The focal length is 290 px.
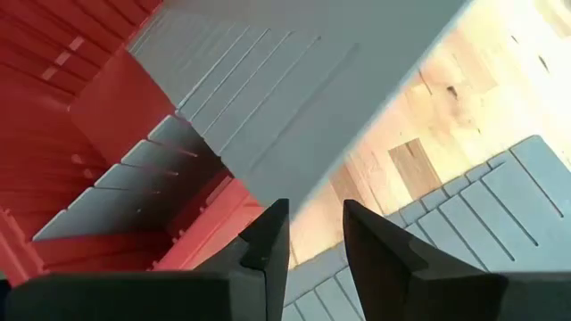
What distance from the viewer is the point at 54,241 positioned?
0.878 feet

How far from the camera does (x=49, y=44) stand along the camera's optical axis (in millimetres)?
416

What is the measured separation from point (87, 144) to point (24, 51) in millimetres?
145

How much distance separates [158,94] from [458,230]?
1.555ft

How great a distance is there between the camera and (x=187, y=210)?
0.394 m

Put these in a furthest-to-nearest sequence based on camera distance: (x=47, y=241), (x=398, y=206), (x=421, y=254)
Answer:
(x=398, y=206)
(x=47, y=241)
(x=421, y=254)

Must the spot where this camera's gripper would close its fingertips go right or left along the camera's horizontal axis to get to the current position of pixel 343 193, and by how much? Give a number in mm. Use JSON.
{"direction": "right", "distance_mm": 60}

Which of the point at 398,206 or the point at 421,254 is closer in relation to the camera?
the point at 421,254

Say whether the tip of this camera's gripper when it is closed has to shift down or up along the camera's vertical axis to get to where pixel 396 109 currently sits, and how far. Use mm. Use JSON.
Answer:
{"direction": "up", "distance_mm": 91}

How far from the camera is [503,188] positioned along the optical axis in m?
0.354

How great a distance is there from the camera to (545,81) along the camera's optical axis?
0.371m

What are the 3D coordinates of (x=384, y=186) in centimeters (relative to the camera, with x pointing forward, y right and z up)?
(38.2, 12.4, -3.4)

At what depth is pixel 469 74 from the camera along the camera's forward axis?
1.280 feet

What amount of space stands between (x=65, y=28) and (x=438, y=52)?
533mm

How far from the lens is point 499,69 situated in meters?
0.385

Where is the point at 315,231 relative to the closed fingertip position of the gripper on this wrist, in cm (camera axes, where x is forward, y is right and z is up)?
(27.8, 2.2, -7.6)

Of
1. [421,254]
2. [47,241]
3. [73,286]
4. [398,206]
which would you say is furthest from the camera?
[398,206]

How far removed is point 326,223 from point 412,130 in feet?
0.560

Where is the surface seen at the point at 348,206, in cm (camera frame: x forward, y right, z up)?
(9.6, 1.9, -1.5)

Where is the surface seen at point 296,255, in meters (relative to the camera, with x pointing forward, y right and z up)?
(0.386, 0.007, -0.126)

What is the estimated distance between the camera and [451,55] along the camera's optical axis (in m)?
0.399

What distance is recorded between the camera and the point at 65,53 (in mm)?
435

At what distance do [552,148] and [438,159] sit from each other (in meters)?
0.135

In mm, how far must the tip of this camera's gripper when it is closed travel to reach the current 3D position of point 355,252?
24

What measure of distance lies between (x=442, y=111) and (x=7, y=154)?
0.530 meters

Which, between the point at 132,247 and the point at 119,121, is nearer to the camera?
the point at 132,247
